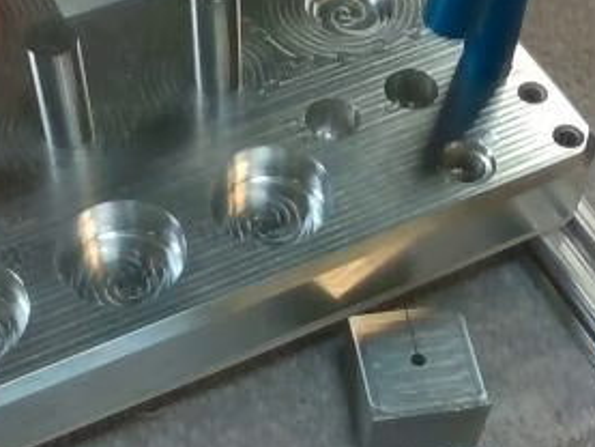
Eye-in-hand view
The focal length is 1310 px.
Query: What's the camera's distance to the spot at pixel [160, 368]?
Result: 40.7 cm
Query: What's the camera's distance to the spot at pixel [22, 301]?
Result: 40.0 cm
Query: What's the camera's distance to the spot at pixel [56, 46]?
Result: 40.2 cm
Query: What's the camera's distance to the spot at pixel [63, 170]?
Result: 42.9 cm
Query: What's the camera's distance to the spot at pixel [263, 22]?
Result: 47.1 cm
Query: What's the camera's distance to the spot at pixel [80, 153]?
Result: 43.3 cm
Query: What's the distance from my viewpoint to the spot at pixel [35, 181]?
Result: 42.6 cm
